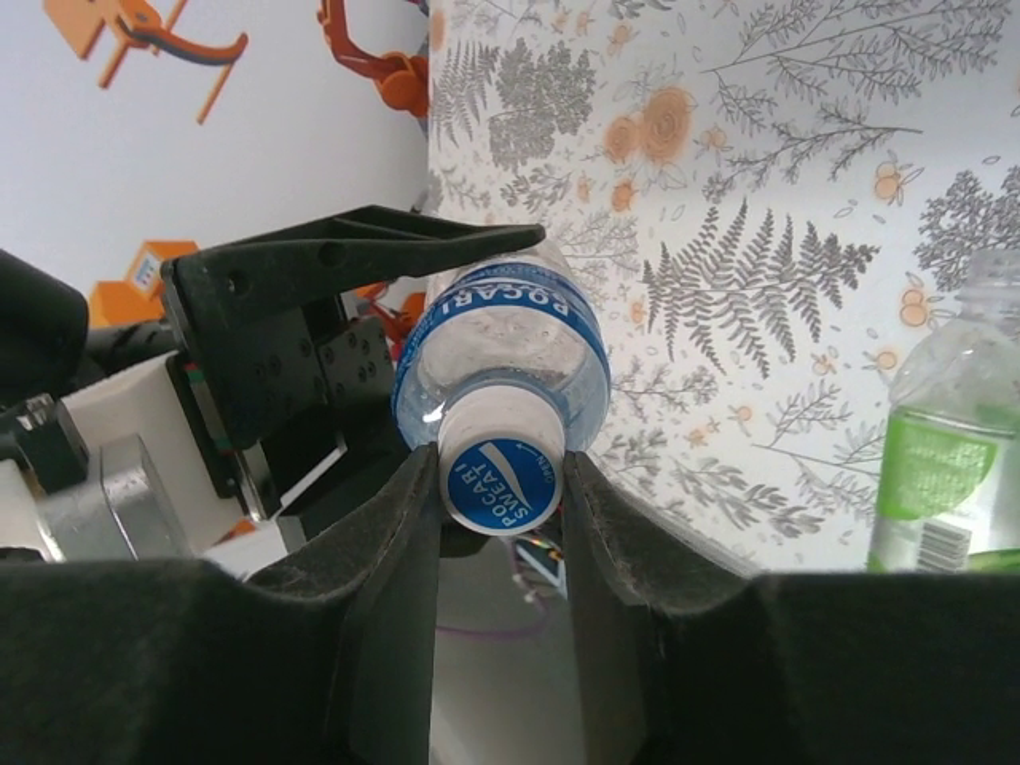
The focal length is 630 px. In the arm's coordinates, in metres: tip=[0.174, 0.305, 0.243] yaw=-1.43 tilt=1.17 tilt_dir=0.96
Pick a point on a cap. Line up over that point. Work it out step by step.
Cap: at (499, 474)
Going straight down, the gripper lands at: (505, 460)
Error right in the picture ≈ 0.005 m
Error up in the picture ≈ -0.001 m
Picture right, in the arm's axes = (cos(yaw), sin(yaw)) = (cos(-1.43), sin(-1.43)) = (0.140, -0.990)
Picture up, in the arm's axes = (-sin(yaw), cos(yaw)) = (0.990, 0.140)
Move = error right · picture right + error up · picture up = 0.005 · (0.140, -0.990) + (-0.001) · (0.990, 0.140) = (0.000, -0.005) m
Target = tip + move = (0.174, 0.305) + (0.000, -0.005) = (0.174, 0.300) m
Length of the move = √(0.000² + (-0.005)²) = 0.005 m
Already lined up (within 0.02 m)? 0.005 < 0.02, so yes
